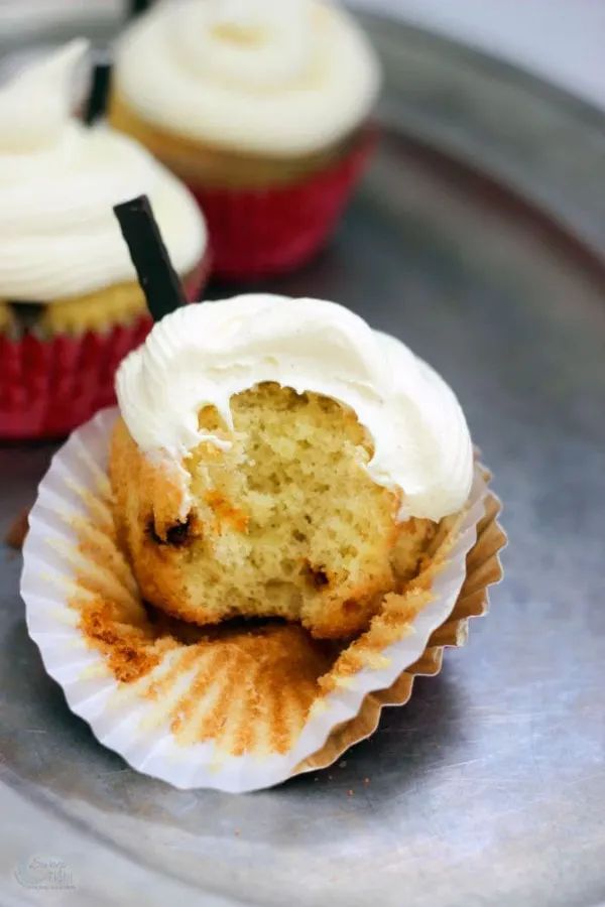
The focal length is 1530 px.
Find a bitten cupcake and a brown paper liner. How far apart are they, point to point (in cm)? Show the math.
Bitten cupcake: at (282, 465), depth ≈ 28.7 cm
Brown paper liner: at (438, 642), depth ≈ 28.3 cm
Difference in the image plane ≈ 4.4 cm
Depth difference = 28.7 − 28.3 = 0.4 cm
Total distance = √(difference in the image plane² + depth difference²) = √(4.4² + 0.4²) = 4.4 cm
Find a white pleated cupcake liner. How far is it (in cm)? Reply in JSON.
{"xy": [122, 699], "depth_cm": 27.7}
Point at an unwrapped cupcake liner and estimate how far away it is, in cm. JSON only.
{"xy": [227, 667], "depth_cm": 28.4}
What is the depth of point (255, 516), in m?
0.288
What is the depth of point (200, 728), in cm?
27.6
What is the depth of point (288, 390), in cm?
28.2
